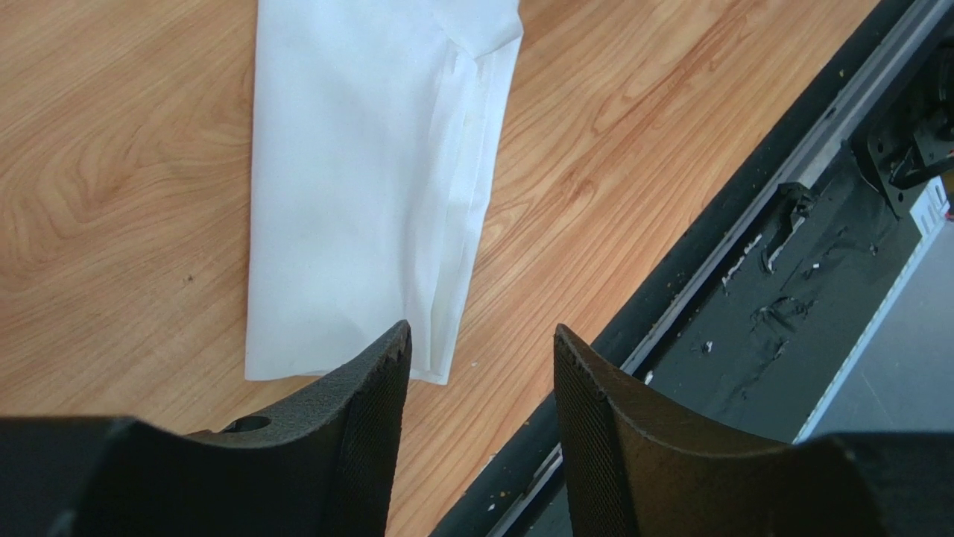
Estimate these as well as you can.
Operator: What is the lateral distance, with direction, from the gripper tips to the white underwear at pixel (358, 168), in inches? Round it. Digits only. Use signs: + is right.
Robot: -2
